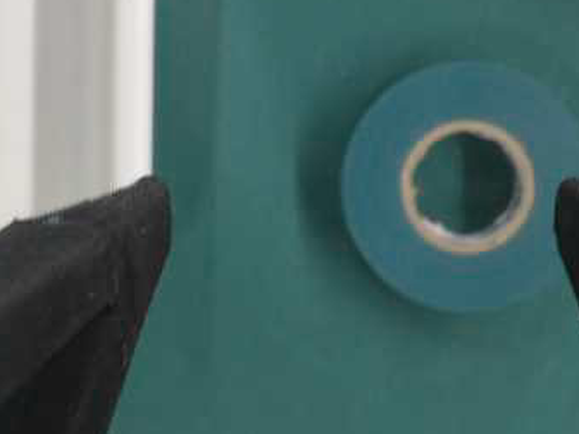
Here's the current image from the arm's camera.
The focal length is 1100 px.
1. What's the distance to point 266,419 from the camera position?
331 mm
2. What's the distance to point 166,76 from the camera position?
320 mm
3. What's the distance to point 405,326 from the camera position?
326 mm
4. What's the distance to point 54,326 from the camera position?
119 mm
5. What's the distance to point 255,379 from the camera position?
330 mm
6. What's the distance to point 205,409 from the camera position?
331 mm
